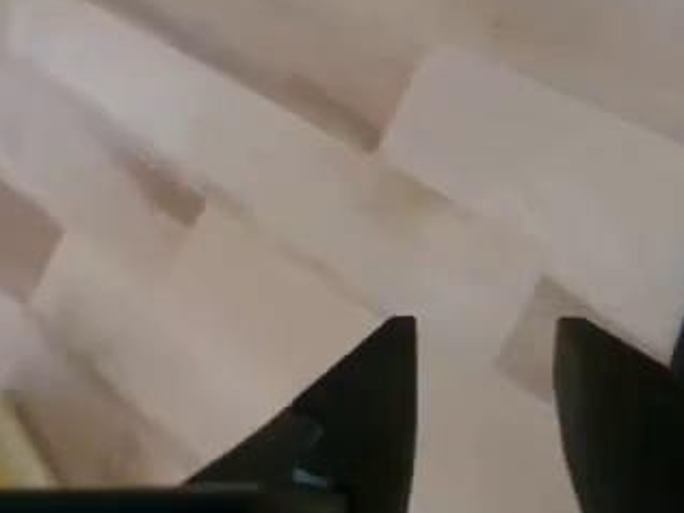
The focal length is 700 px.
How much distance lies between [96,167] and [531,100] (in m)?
0.182

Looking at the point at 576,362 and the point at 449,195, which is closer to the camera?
the point at 576,362

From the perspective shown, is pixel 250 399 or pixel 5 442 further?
pixel 5 442

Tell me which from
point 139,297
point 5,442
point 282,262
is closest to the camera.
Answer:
point 282,262

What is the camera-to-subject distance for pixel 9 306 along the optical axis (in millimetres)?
317

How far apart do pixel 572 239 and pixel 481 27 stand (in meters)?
0.072

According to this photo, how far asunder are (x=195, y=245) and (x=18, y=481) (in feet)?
0.414

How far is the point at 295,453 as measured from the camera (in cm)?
6.5

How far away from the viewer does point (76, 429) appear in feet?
0.941

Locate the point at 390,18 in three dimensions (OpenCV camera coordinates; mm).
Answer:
(16, -78, 226)

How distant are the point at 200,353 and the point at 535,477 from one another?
4.88 inches

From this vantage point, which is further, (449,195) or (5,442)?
(5,442)

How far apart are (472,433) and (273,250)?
0.091 metres

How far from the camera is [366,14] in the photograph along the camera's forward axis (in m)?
0.231

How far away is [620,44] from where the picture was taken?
0.184m

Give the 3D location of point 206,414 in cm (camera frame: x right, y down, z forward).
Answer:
(-4.5, 5.4, 24.9)

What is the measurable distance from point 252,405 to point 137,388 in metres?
0.055

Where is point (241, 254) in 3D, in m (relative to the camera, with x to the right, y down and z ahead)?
(-0.034, -0.001, 0.248)

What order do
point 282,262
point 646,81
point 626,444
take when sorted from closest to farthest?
1. point 626,444
2. point 646,81
3. point 282,262

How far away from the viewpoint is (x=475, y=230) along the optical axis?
202mm

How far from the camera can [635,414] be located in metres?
0.073

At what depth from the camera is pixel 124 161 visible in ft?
0.942

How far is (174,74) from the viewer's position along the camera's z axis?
0.909 ft
